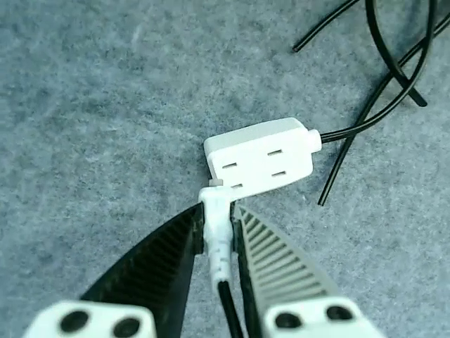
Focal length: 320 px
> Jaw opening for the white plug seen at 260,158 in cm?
3.4 cm
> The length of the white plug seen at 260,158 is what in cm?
5.8 cm
